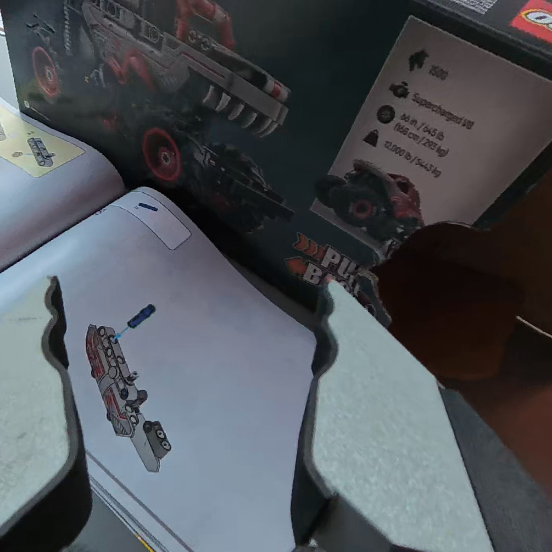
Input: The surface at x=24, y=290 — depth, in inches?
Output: 7.3 in
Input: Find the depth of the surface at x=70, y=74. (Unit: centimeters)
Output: 23.0 cm
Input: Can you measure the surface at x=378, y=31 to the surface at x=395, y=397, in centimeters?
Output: 11.8 cm
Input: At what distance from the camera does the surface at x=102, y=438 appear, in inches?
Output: 6.6 in
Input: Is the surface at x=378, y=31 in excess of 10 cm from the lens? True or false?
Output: true
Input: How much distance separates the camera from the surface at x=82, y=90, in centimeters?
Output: 23.2 cm
